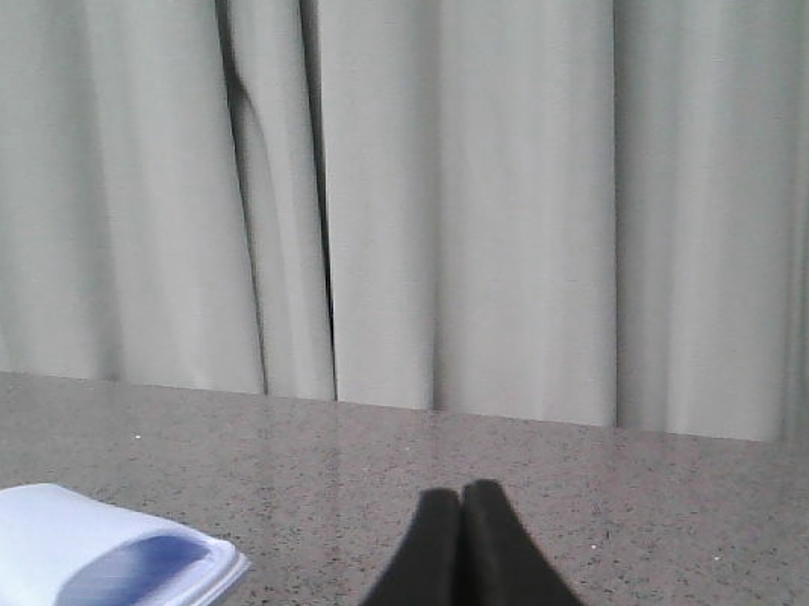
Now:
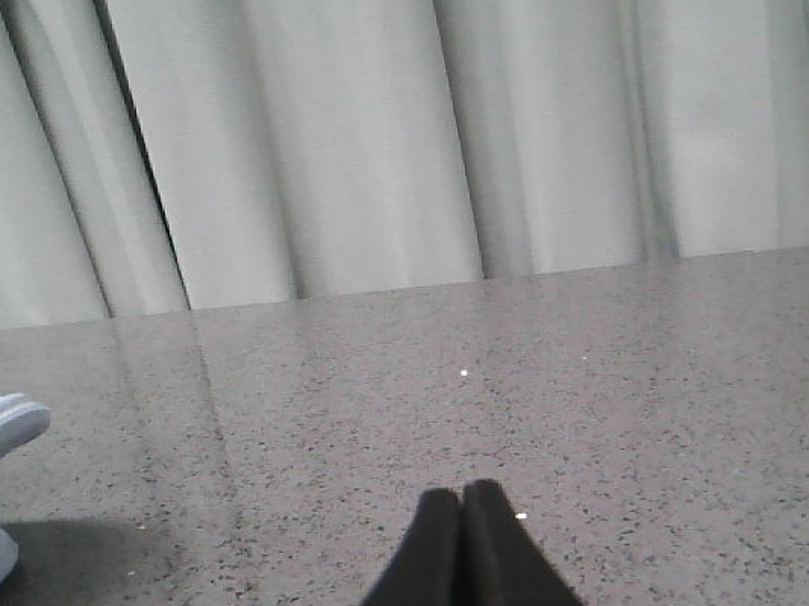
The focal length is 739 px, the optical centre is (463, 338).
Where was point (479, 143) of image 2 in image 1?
[633, 299]
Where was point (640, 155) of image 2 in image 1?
[793, 337]
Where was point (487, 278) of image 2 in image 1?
[619, 427]
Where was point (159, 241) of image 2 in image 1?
[322, 336]
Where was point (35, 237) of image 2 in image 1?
[217, 313]
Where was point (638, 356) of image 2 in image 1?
[772, 568]
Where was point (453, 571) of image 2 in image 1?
on the gripper
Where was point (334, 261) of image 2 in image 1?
[473, 380]
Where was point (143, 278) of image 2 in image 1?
[301, 365]
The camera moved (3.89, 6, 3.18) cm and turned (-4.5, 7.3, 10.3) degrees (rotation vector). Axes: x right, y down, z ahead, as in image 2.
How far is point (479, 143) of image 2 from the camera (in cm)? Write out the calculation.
Same point in image 1: (633, 299)
Lens distortion: small
Without the rotation = (633, 299) rotated by (4.5, -7.3, -10.3) degrees = (523, 221)
Disparity in y = 221 − 143 = 78 px
Pixels from centre = 221 − 338 = -117 px
Depth = (focal length × move down − pixels from centre × move ahead) / disparity = (739 × 6 − (-117) × 3.18) / 78 = (4434 − (-372.06)) / 78 = 4806.06 / 78 = 61.6 cm
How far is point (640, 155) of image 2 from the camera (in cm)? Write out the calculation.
Same point in image 1: (793, 337)
Lens distortion: small
Without the rotation = (793, 337) rotated by (4.5, -7.3, -10.3) degrees = (677, 232)
Disparity in y = 232 − 155 = 77 px
Pixels from centre = 232 − 338 = -106 px
Depth = (focal length × move down − pixels from centre × move ahead) / disparity = (739 × 6 − (-106) × 3.18) / 77 = (4434 − (-337.08)) / 77 = 4771.08 / 77 = 62.0 cm
